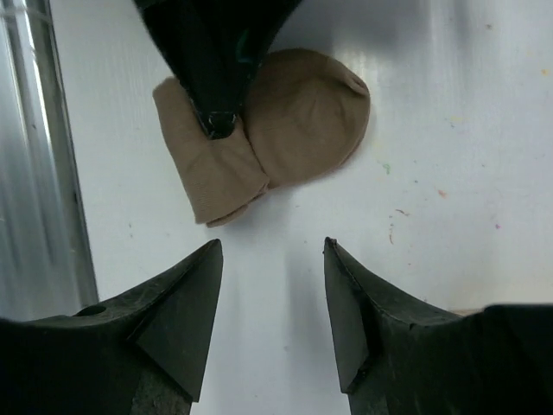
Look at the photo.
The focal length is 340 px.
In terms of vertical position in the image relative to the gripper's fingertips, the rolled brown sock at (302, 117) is further up.
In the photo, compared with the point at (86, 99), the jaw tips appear lower.
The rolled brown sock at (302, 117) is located 9.8 centimetres from the end effector's fingertips.
